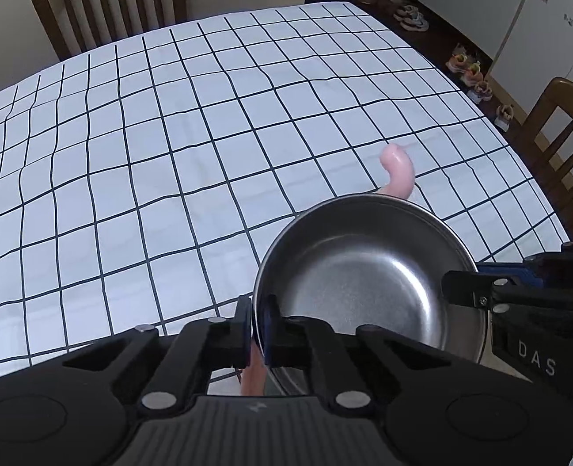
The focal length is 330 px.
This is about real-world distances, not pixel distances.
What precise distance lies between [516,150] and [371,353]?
30.07 inches

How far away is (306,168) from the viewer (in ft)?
0.886

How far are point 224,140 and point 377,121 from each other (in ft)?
0.488

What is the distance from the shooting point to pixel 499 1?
3.902 feet

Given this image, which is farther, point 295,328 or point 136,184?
point 136,184

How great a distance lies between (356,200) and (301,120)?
6.15 inches

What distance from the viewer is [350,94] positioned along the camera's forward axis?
0.319 metres

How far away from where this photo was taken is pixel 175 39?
1.140 ft

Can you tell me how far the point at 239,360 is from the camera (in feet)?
0.312

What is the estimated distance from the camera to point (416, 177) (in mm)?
277

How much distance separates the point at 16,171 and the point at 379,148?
0.356 m

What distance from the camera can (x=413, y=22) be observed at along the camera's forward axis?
1.738 metres

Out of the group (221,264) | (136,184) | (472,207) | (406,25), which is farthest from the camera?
(406,25)

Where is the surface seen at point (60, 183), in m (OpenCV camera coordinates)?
(-0.200, -0.044, 0.243)

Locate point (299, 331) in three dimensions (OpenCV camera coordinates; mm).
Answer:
(5, 31, 103)

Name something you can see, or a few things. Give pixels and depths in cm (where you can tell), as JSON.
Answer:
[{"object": "steel bowl", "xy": [370, 278], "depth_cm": 18.1}, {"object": "curved pink prong", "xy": [396, 170]}, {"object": "checked tablecloth", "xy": [172, 150], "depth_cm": 26.8}]

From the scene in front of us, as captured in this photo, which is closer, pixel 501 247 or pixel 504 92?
pixel 501 247

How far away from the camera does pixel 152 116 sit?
0.284 m
